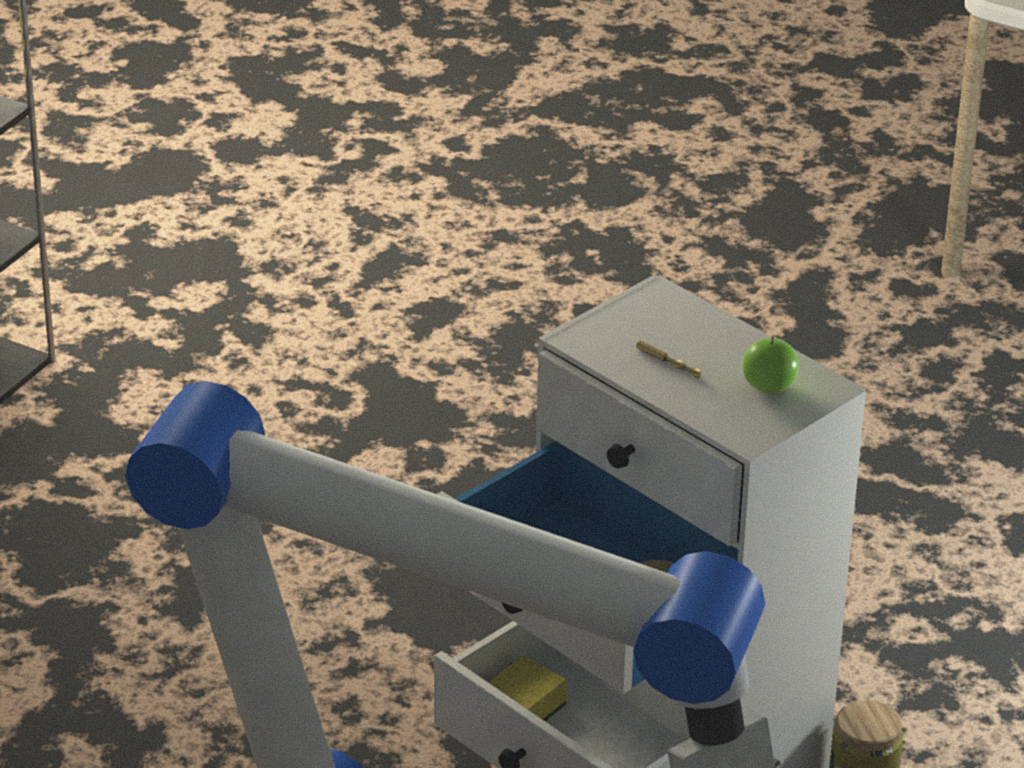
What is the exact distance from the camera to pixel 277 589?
325.8cm

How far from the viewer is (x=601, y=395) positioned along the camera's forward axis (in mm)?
3421

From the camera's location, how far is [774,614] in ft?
11.399

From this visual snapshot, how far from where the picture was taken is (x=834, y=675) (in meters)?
3.634

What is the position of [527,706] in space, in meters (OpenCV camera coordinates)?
(0.018, 0.369, 3.606)

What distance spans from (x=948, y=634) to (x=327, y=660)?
0.782 metres

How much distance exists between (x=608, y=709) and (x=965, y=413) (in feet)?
3.075

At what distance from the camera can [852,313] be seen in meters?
4.568

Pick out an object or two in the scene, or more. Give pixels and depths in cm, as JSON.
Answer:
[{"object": "jar", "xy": [866, 736], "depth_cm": 361.0}]

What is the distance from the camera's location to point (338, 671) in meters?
3.901

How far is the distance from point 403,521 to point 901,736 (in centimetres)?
80.5

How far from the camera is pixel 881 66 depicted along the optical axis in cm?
516.1

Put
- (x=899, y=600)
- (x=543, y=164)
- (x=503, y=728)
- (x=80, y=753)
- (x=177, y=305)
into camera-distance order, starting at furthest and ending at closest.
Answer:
1. (x=543, y=164)
2. (x=177, y=305)
3. (x=899, y=600)
4. (x=80, y=753)
5. (x=503, y=728)

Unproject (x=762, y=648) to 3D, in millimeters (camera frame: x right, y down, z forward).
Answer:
(277, 292, 3488)

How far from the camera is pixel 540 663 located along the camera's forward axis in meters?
3.728

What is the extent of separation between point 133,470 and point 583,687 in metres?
0.768

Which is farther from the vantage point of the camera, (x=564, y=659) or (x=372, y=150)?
(x=372, y=150)
